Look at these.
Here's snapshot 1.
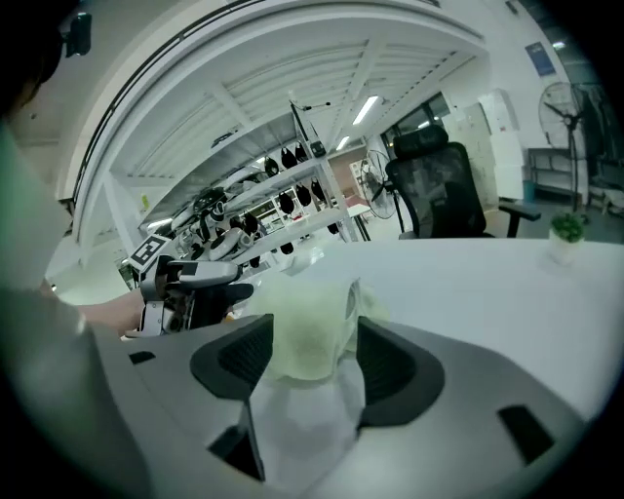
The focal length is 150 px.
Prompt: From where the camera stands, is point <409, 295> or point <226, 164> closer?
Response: Point <409, 295>

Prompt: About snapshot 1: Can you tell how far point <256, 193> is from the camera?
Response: 93.8 cm

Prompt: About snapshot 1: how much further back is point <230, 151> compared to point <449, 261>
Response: 71.8 cm

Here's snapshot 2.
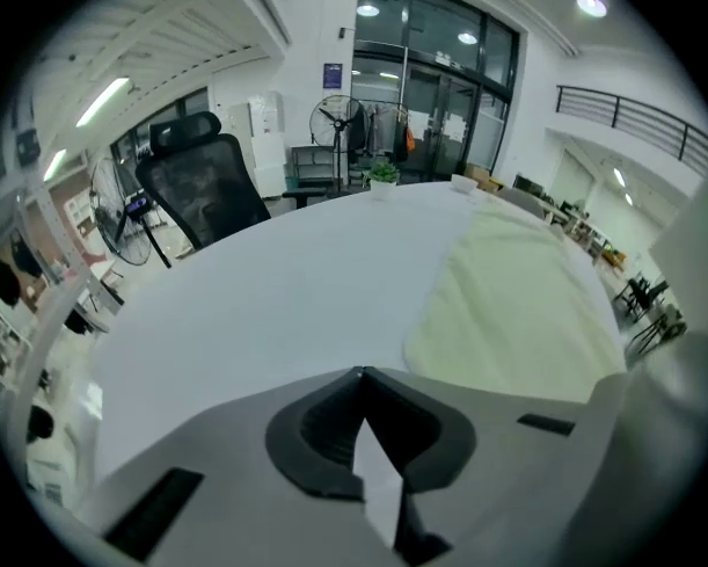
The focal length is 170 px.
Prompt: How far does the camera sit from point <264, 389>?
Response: 11.8 cm

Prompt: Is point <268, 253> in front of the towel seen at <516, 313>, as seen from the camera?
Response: No

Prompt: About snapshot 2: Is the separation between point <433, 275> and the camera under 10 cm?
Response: No

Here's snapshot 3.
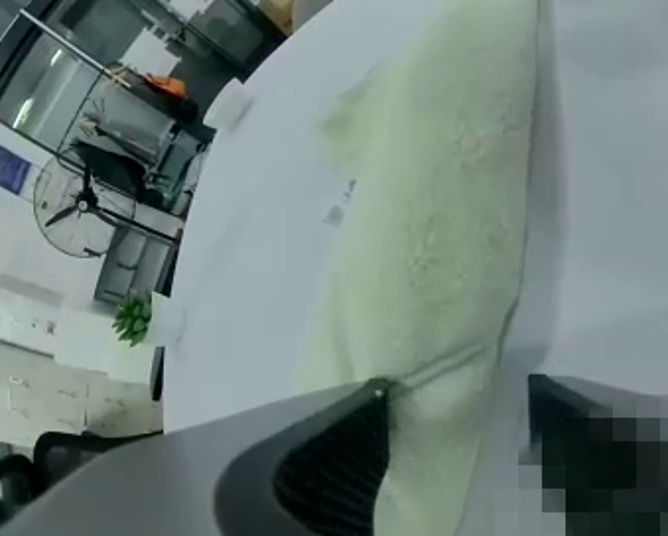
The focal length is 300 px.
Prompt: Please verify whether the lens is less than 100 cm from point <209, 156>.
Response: Yes

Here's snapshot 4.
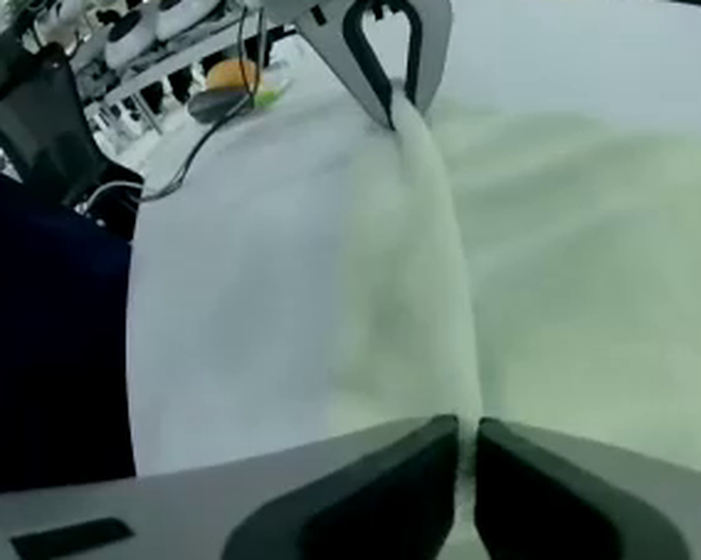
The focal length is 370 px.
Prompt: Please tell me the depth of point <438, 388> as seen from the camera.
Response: 13.9 cm

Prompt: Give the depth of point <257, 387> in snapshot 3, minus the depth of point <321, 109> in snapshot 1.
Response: -201.4 cm

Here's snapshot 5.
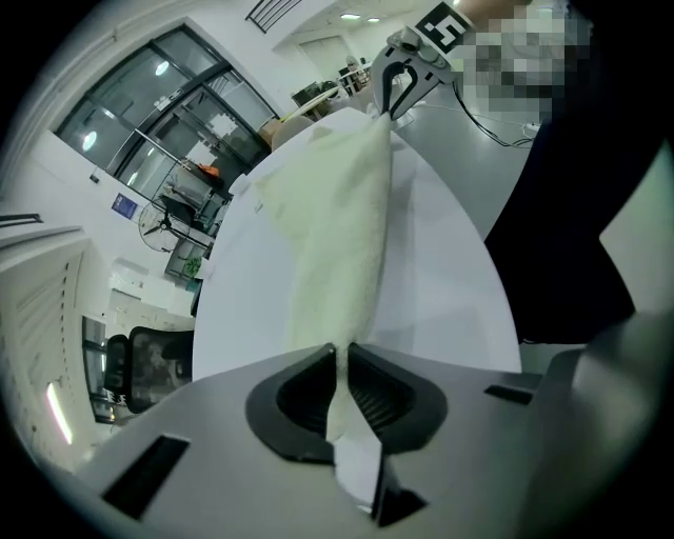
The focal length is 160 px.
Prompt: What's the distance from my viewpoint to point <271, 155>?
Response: 60.6 cm

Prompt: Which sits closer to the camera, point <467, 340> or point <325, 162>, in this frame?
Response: Point <467, 340>

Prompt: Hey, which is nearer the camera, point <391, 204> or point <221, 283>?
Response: Point <391, 204>

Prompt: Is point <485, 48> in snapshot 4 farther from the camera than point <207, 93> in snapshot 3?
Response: No

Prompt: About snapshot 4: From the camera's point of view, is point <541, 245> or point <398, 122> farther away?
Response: Point <398, 122>

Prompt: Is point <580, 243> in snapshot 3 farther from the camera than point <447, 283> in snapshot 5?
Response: No

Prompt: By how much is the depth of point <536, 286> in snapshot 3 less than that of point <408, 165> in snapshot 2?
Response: 287.4 cm

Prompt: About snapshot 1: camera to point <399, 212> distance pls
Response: 142.8 cm

